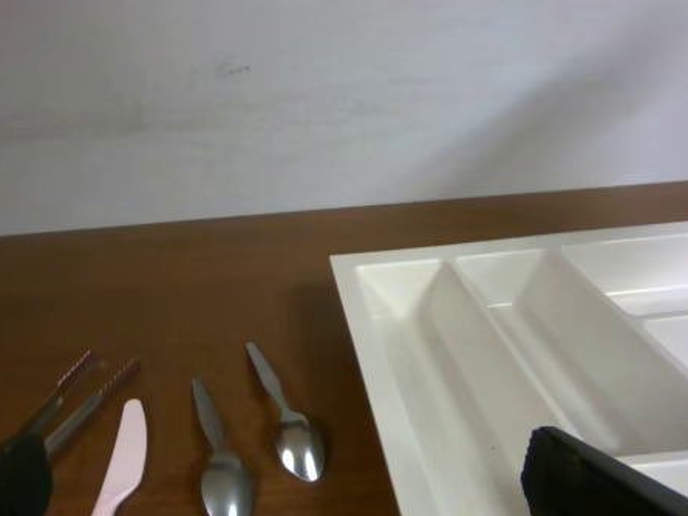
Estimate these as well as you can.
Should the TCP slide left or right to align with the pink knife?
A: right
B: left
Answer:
B
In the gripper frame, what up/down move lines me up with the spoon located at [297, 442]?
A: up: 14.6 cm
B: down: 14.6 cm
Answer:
B
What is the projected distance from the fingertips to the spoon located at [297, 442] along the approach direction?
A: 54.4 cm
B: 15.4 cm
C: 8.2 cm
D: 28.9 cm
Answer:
B
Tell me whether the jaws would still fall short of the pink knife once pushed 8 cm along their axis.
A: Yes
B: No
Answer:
A
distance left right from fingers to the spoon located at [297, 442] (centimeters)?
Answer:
Right: 0.4 cm.
